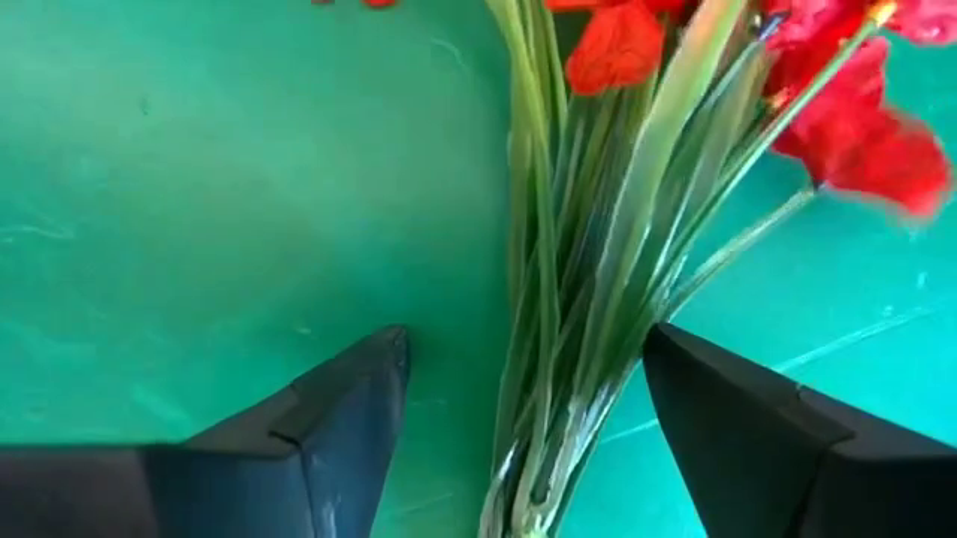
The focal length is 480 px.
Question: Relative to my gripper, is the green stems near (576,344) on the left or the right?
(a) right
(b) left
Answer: a

